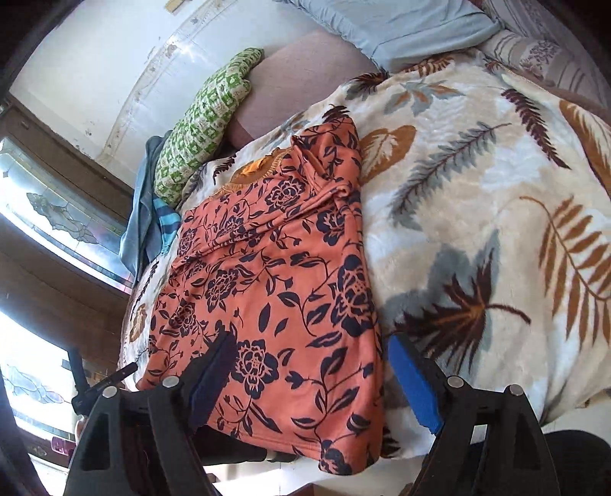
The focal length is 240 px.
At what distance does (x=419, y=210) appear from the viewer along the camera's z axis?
0.217 meters

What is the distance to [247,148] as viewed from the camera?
0.595 metres

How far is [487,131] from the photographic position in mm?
207

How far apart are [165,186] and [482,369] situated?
890 millimetres

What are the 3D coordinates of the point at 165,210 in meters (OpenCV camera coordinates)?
(-0.492, -0.200, 0.677)

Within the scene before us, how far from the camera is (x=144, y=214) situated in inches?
25.75

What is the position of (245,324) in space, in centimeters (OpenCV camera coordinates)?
(-8.1, 7.0, 28.2)

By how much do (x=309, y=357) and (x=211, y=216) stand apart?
39.8 cm

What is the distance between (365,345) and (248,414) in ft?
0.563

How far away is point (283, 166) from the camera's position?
36.5 cm

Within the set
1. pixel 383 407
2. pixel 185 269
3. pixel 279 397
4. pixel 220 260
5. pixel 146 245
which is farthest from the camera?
pixel 146 245

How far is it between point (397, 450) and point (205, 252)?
0.439 meters

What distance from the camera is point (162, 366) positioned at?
13.81 inches

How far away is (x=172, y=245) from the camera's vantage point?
2.040 feet

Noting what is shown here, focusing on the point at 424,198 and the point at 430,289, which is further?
the point at 424,198

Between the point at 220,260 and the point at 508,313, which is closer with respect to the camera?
the point at 508,313

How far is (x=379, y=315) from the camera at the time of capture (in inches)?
7.42
